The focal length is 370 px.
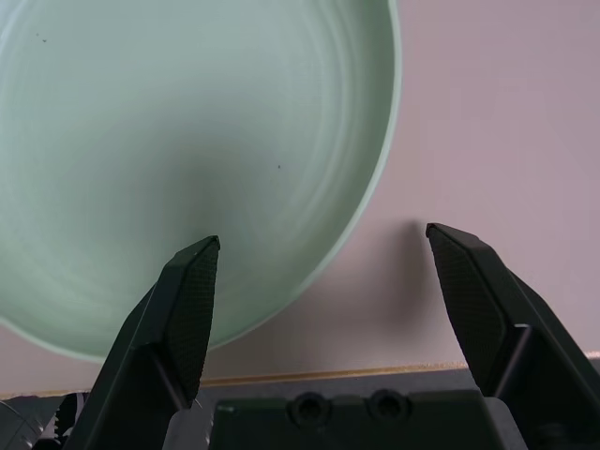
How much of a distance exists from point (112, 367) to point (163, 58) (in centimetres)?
15.1

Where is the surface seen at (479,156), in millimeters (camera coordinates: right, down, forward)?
(76, -28, 154)

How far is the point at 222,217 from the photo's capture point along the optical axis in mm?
165

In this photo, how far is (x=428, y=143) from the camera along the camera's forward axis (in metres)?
0.157

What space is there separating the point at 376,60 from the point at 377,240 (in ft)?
0.249

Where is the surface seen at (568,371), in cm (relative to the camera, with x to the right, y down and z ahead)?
(4.9, 2.7, 6.6)

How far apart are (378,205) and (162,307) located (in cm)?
10.3

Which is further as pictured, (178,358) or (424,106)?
(424,106)

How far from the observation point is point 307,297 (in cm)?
16.4

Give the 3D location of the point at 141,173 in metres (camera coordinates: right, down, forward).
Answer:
(-0.073, -0.024, 0.173)

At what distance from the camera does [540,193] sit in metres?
0.150

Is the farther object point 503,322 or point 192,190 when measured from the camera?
point 192,190

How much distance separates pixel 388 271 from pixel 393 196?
3.2 cm

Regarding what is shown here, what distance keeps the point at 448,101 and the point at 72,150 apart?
0.176 meters

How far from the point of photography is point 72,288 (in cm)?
16.9

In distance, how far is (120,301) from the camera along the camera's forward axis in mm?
168

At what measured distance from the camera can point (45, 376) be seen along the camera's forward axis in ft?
0.597

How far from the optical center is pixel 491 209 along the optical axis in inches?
6.02

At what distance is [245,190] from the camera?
0.165 metres

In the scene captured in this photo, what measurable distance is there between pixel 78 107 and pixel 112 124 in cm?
2.1
